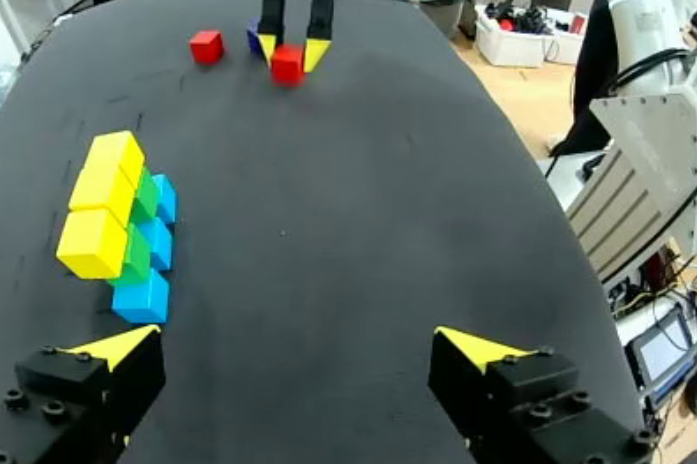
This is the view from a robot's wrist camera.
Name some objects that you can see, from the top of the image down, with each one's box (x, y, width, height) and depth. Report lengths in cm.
- white plastic box: [475, 5, 77, 62]; 150.7 cm
- yellow cube: [85, 131, 60, 58]; 22.6 cm
- yellow cube: [69, 166, 67, 62]; 20.5 cm
- green cube: [131, 168, 28, 54]; 25.1 cm
- blue cube: [154, 175, 22, 49]; 28.8 cm
- yellow cube: [56, 208, 71, 71]; 18.3 cm
- blue cube: [138, 217, 35, 55]; 25.7 cm
- green cube: [109, 224, 43, 62]; 21.9 cm
- blue cube: [113, 270, 56, 55]; 22.2 cm

